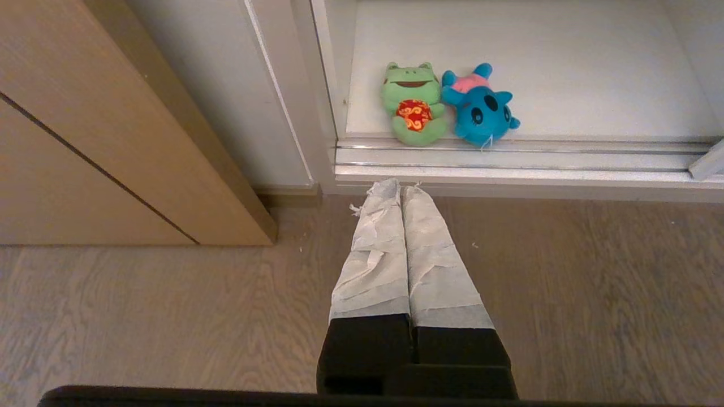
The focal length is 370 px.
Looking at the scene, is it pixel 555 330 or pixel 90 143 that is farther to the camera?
pixel 555 330

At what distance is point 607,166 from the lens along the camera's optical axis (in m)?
0.735

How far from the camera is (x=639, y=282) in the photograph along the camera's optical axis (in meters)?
0.704

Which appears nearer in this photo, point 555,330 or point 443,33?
point 555,330

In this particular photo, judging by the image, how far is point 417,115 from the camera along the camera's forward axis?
0.716 meters

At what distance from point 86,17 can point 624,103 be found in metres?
0.938

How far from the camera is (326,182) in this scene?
30.61 inches

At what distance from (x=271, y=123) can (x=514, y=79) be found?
0.575m

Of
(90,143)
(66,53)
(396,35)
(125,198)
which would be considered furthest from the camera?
(396,35)

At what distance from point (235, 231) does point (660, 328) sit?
2.631ft

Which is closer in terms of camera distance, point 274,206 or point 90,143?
point 90,143

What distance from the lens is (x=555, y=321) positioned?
0.682 metres

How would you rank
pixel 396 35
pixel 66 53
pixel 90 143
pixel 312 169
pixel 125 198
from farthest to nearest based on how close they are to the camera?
pixel 396 35, pixel 312 169, pixel 125 198, pixel 90 143, pixel 66 53

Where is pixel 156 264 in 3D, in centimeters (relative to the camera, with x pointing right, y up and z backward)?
(-43.6, -11.8, -77.7)

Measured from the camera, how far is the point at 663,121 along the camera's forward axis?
2.518 ft

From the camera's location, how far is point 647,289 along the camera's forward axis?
2.292 ft

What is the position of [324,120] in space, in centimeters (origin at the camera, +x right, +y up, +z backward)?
(-6.5, 15.2, -63.3)

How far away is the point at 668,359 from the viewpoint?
25.41 inches

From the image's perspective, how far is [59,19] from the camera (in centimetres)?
27.9

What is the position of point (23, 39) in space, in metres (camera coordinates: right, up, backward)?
(-0.275, 0.137, -0.298)

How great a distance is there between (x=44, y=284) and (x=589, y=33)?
1.367 meters

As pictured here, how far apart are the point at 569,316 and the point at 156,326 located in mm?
796

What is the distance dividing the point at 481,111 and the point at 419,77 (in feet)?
0.483
